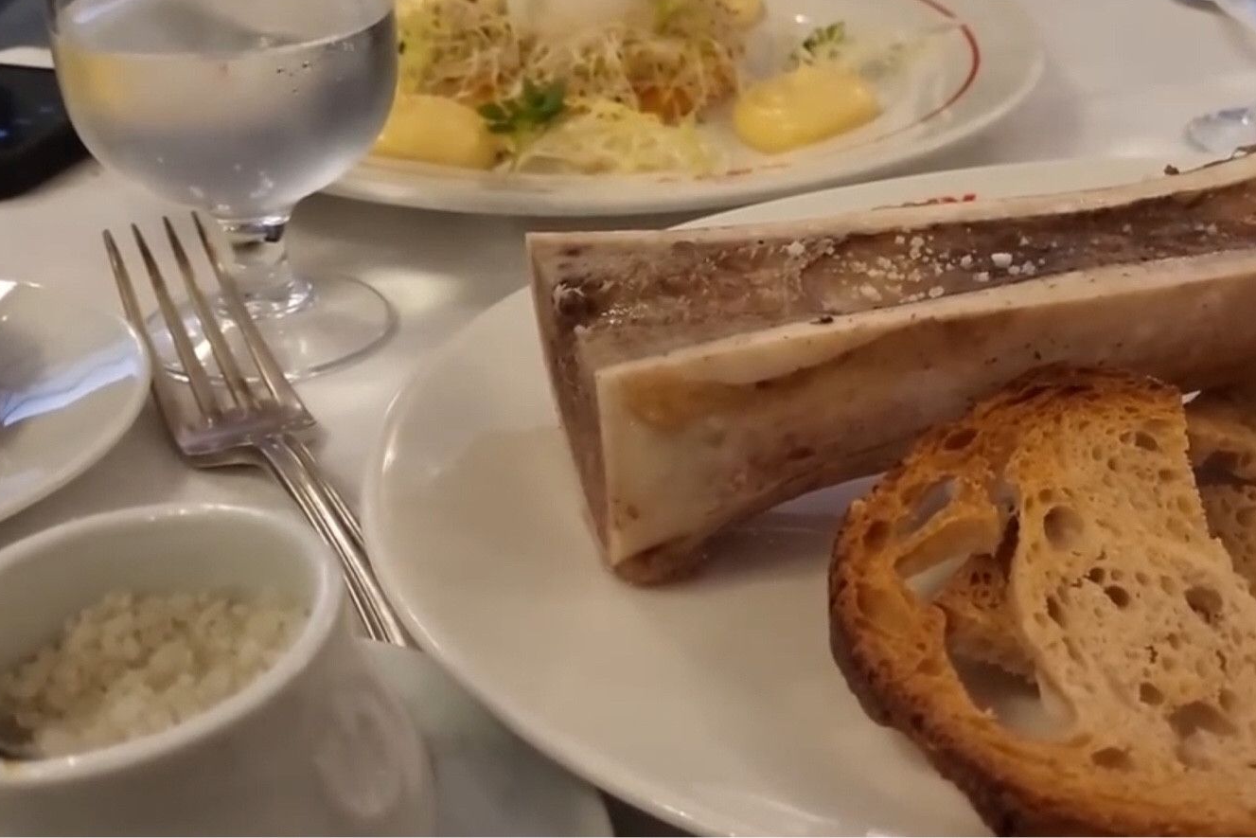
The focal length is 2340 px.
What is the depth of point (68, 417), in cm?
37.2
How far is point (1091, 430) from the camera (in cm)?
33.9
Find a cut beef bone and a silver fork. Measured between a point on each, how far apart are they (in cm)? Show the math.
Cut beef bone: pixel (1031, 291), depth ≈ 34.9 cm
Silver fork: pixel (243, 406), depth ≈ 38.4 cm
Offset across the image ≈ 12.8 cm
Depth offset = 38.4 - 34.9 = 3.5 cm
Straight-line distance = √(offset across the image² + depth offset²) = √(12.8² + 3.5²) = 13.3 cm
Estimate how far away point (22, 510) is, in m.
0.357
